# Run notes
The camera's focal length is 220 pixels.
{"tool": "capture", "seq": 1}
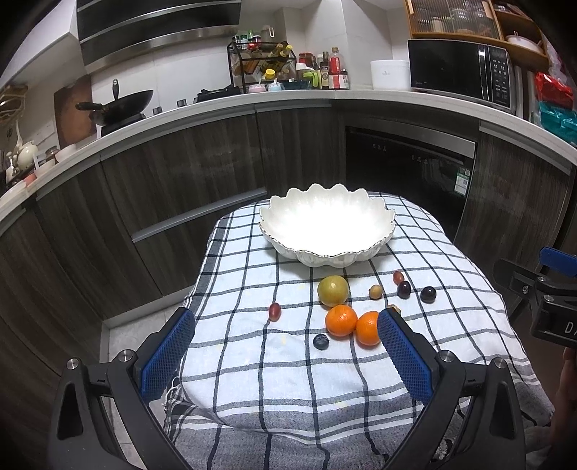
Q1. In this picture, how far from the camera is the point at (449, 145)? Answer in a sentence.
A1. From the lens, the point at (449, 145) is about 49.3 cm away.

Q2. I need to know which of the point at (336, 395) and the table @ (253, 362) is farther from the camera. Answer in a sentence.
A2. Between the point at (336, 395) and the table @ (253, 362), the object deeper in the scene is the table @ (253, 362).

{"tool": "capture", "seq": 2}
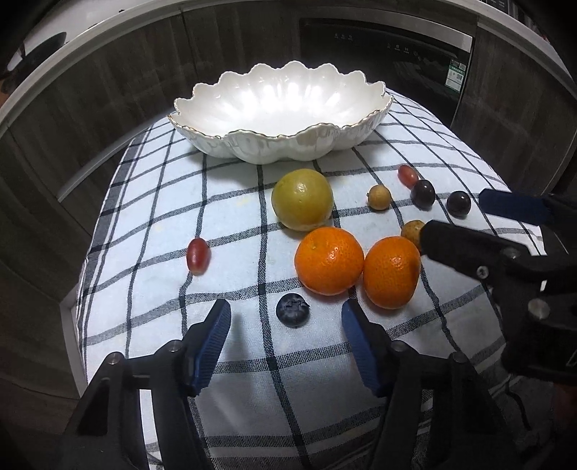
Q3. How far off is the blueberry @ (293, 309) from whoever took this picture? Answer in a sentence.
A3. Seen from the camera, the blueberry @ (293, 309) lies at a depth of 13.5 cm.

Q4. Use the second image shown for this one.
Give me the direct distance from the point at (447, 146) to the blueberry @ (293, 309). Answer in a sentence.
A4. Measured in 3D, the distance from the point at (447, 146) to the blueberry @ (293, 309) is 32.7 cm.

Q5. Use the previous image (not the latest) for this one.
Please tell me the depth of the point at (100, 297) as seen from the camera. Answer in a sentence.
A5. From the look of it, the point at (100, 297) is 72.6 cm from the camera.

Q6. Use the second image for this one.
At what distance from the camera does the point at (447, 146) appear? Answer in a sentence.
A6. From the lens, the point at (447, 146) is about 24.5 cm away.

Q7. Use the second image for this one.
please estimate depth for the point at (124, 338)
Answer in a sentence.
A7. The point at (124, 338) sits 13.5 cm from the camera.

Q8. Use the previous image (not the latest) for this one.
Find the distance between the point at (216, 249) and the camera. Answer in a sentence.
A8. The distance between the lens and the point at (216, 249) is 47.8 cm.

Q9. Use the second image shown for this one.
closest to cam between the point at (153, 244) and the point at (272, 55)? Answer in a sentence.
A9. Checking the point at (153, 244) against the point at (272, 55), the one with less depth is the point at (153, 244).

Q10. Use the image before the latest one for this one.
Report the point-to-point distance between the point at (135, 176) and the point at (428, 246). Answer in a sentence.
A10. In the real scene, the point at (135, 176) and the point at (428, 246) are separated by 89.9 cm, point to point.

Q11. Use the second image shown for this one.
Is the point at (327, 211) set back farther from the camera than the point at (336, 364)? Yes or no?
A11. yes

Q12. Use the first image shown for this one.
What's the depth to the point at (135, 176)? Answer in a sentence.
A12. The distance from the camera to the point at (135, 176) is 61.7 cm.

